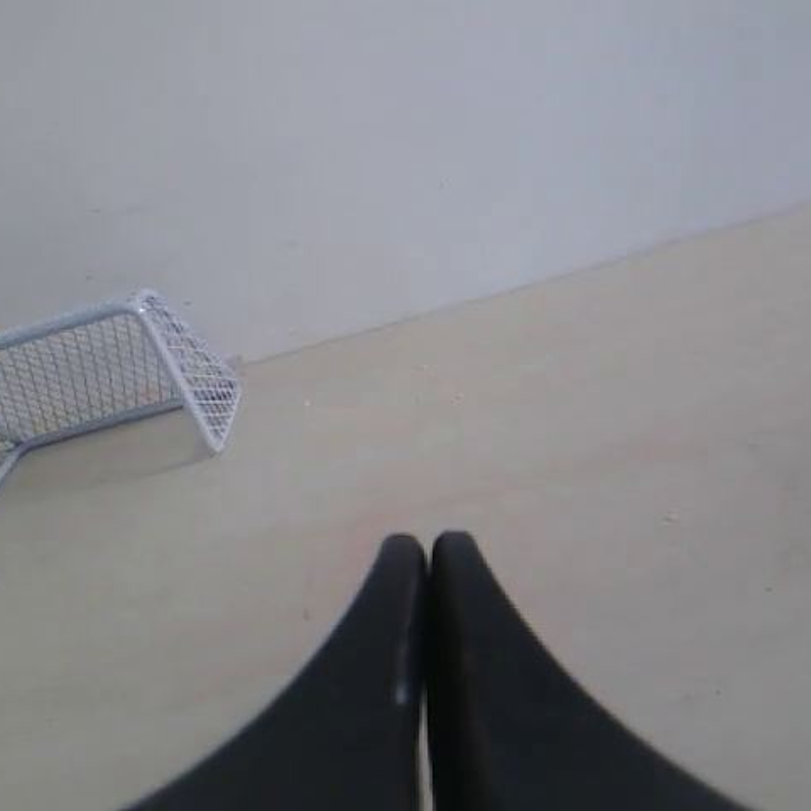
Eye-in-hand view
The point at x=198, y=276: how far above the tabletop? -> 0.086 meters
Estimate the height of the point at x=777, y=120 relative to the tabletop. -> 0.074 meters
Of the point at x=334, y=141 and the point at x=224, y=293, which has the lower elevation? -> the point at x=224, y=293
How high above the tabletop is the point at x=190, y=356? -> 0.062 meters
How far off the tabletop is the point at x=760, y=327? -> 0.000 meters
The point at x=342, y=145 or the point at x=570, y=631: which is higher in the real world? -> the point at x=342, y=145
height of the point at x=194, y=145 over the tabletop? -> 0.180 meters
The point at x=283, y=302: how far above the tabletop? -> 0.046 meters
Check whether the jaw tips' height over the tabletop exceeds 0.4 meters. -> no
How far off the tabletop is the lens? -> 0.285 meters
